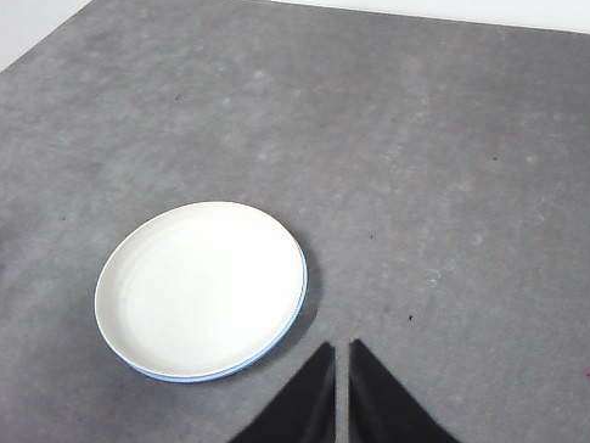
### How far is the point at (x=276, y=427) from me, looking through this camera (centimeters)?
8.5 centimeters, roughly.

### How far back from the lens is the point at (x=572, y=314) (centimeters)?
48.5 centimeters, roughly.

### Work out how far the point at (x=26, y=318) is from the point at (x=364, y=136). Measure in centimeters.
Around 43.1 centimeters, point to point.

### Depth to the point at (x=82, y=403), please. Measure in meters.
Roughly 0.518 meters from the viewpoint.

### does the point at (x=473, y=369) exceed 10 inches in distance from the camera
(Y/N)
Y.

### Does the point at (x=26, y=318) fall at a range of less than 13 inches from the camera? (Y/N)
N.

